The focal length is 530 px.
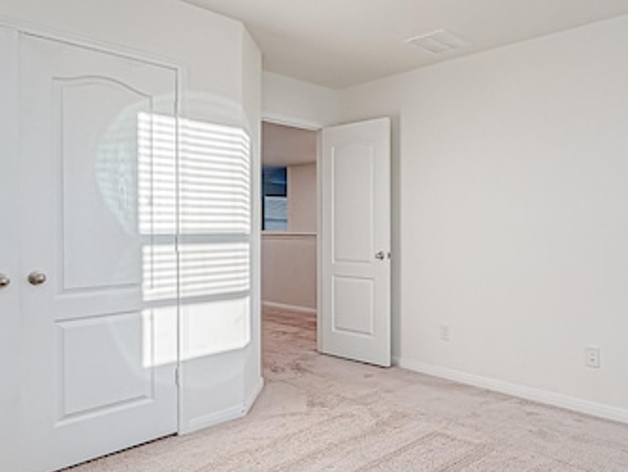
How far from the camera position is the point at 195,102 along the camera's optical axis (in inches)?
123

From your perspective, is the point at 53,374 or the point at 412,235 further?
the point at 412,235

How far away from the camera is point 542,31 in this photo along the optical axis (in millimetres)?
3262

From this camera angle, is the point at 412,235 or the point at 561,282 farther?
the point at 412,235

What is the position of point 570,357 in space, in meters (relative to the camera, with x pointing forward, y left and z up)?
(3.24, -1.65, -0.78)

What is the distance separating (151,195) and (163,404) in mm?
1143

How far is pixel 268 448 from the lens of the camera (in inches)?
111

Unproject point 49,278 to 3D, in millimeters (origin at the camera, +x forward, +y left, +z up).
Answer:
(2654, 1208, -196)

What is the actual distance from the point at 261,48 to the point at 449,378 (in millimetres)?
2793

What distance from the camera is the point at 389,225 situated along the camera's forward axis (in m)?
4.35

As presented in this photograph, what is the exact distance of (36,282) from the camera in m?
2.59

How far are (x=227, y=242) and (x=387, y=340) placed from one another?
1.76 m

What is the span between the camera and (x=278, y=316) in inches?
288

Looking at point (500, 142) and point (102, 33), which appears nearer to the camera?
point (102, 33)

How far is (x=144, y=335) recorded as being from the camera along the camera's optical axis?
9.75ft

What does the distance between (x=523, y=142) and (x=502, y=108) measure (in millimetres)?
302

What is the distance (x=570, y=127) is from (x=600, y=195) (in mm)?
484

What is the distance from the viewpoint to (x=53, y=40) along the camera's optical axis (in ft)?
8.69

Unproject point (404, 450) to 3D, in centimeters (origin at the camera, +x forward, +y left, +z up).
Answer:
(272, -48, -111)

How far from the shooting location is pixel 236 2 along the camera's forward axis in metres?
3.05

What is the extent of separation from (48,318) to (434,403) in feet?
7.49

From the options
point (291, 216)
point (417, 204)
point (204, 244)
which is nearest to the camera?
point (204, 244)

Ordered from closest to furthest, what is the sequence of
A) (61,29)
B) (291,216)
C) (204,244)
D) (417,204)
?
(61,29) → (204,244) → (417,204) → (291,216)
